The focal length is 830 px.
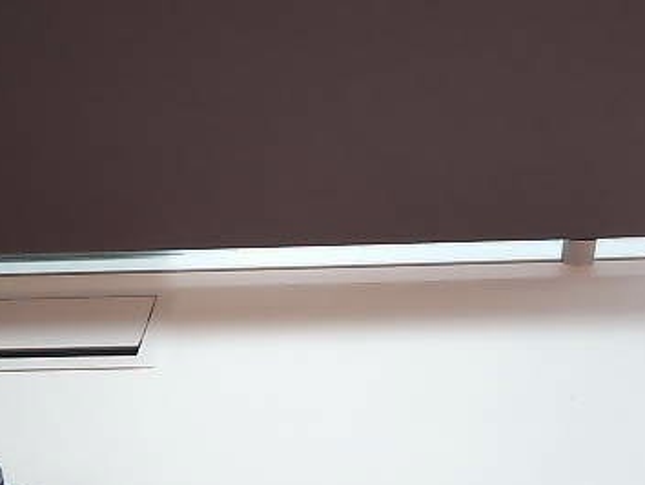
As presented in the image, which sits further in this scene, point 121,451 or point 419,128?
point 419,128

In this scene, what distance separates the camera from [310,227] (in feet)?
2.037

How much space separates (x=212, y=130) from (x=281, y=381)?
0.649ft

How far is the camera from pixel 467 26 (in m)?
0.562

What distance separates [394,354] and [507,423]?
3.68 inches

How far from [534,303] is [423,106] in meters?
0.157

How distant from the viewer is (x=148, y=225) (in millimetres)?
614

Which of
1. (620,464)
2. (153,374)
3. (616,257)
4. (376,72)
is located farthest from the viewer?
(616,257)

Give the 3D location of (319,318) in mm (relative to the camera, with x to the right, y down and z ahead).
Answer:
(-2, 52, 565)

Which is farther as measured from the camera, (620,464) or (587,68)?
(587,68)

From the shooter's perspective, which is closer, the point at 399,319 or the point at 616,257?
the point at 399,319

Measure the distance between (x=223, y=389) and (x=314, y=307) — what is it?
127 millimetres

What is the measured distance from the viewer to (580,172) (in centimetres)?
61.4

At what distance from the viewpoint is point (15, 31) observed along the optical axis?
0.547 meters

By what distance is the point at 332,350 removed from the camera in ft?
1.701

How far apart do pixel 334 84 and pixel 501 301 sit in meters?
0.190

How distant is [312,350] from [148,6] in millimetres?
247

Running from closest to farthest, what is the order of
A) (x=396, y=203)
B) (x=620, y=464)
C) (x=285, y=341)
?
(x=620, y=464) → (x=285, y=341) → (x=396, y=203)

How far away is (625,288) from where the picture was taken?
0.609m

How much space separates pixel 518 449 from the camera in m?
0.419

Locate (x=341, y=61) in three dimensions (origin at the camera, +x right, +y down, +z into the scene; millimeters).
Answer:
(12, -121, 567)

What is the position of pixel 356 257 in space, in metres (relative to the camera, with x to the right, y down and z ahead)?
(0.027, 0.013, 0.669)

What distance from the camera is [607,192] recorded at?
24.48 inches
